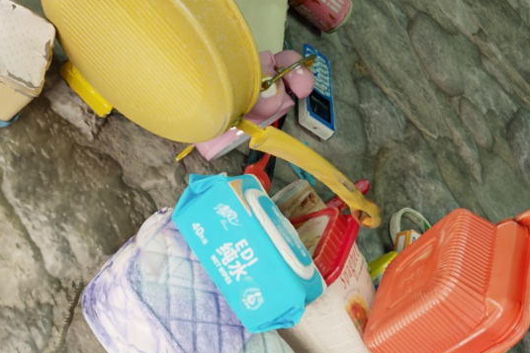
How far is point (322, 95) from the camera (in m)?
1.077
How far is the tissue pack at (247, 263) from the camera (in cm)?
72.7
